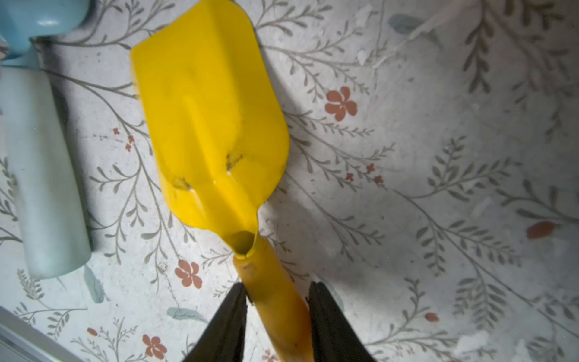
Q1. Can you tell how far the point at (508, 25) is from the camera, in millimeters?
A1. 80 mm.

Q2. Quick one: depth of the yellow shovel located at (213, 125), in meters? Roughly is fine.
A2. 0.08 m.

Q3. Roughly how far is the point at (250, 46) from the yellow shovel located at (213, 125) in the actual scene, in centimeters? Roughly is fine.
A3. 4 cm.

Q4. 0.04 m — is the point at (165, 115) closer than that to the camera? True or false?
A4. False.

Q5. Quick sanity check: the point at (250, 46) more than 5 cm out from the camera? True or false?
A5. True.

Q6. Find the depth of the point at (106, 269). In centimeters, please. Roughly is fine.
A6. 13 cm.

